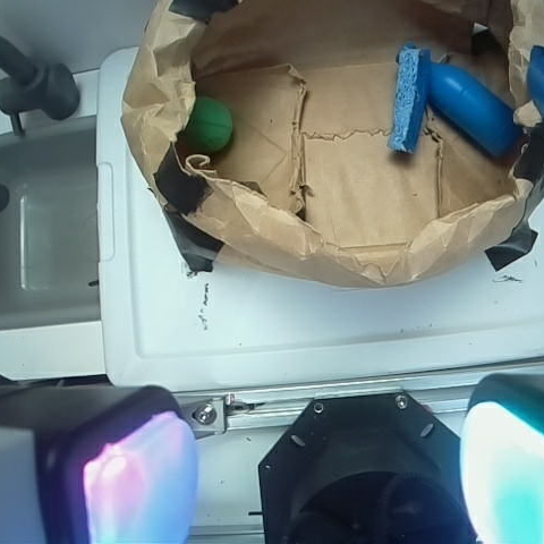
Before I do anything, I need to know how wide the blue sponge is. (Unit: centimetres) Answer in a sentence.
That'd be about 2.2 cm.

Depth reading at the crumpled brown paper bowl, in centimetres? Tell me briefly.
Estimated at 15.9 cm.

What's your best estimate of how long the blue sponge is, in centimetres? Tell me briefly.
Roughly 7.2 cm.

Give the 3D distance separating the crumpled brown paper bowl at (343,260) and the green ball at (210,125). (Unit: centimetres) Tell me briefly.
approx 17.0 cm

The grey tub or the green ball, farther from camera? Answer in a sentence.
The grey tub lies farther out.

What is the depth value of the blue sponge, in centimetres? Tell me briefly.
Looks like 25.7 cm.

